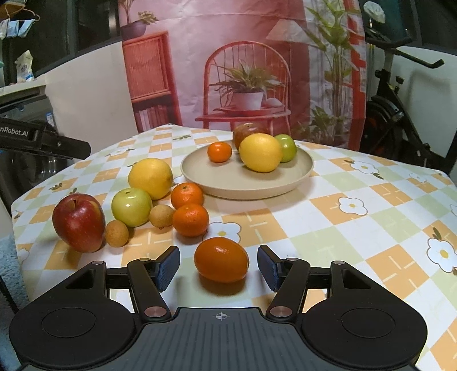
(1) Which direction, right or left, gets the red apple near (78, 218) over to the yellow lemon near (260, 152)?
A) right B) left
Solution: A)
(2) Without touching the camera, which way should the green apple near (132, 204) be moved sideways so that it's centred horizontally in the frame?
A) right B) left
Solution: A)
(3) Horizontally in the image, is the beige plate near (230, 181) on the left or the right of the green apple near (132, 204)?
A) left B) right
Solution: B)
(4) Which direction in the image, down or up, should the red apple near (78, 218) be moved toward the yellow lemon?
A) up B) down
Solution: A)
